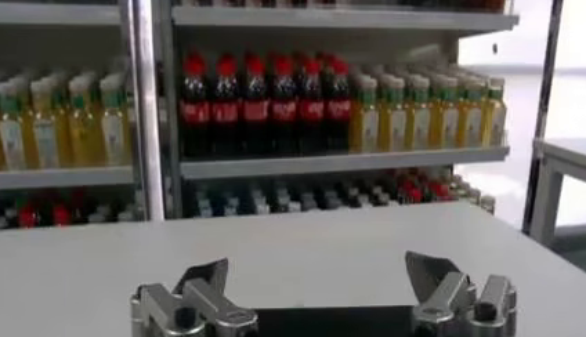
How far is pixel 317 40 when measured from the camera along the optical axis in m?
1.43

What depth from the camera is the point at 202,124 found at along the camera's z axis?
43.04 inches

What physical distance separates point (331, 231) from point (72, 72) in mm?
948

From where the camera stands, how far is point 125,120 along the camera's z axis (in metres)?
1.06

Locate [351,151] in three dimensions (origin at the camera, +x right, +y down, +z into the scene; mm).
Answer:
(153, -45, 1181)

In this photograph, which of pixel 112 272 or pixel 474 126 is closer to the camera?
pixel 112 272

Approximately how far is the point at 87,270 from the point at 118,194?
875 millimetres

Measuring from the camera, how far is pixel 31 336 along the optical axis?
369 millimetres

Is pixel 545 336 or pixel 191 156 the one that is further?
pixel 191 156

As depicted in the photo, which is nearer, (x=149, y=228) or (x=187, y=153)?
(x=149, y=228)

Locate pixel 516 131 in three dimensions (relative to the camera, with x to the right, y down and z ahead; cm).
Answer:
(92.5, -15.2, 185.8)

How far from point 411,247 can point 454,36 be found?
1174 millimetres

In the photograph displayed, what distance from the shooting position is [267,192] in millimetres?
1315

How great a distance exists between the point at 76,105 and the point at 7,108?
0.14 meters

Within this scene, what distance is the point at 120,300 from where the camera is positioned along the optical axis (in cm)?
41.8

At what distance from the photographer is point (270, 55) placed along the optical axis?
1.31 m

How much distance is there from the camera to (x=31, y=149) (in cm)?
104.6

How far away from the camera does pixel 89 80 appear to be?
3.486ft

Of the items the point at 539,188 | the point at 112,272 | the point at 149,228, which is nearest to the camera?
the point at 112,272

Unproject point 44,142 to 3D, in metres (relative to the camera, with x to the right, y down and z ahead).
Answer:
(-0.553, -0.057, 1.039)

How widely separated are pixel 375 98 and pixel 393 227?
0.64 m

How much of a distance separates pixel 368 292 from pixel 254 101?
745mm

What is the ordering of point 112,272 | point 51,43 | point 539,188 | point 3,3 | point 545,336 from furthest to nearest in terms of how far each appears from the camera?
point 51,43 → point 539,188 → point 3,3 → point 112,272 → point 545,336
